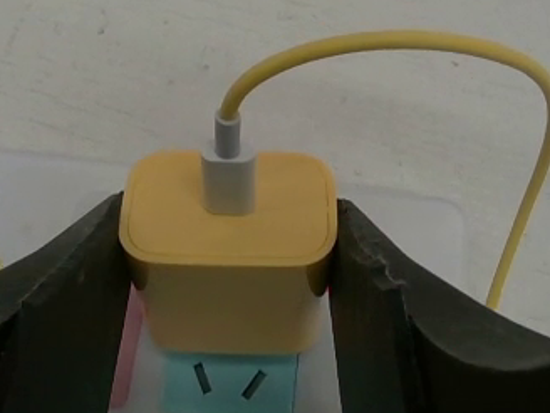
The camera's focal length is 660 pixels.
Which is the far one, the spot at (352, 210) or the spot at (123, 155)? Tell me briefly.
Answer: the spot at (123, 155)
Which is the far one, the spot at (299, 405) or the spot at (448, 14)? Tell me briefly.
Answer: the spot at (448, 14)
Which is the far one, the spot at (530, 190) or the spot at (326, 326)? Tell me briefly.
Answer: the spot at (530, 190)
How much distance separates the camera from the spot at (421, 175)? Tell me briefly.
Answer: Looks like 22.0 cm.
